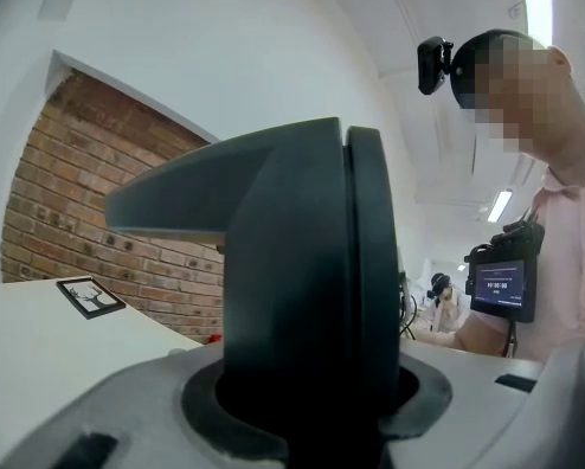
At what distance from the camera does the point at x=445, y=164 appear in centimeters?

205.0

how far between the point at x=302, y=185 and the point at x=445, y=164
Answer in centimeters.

322.4

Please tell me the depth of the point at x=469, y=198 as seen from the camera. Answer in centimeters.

225.9

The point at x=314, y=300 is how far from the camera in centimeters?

6.0

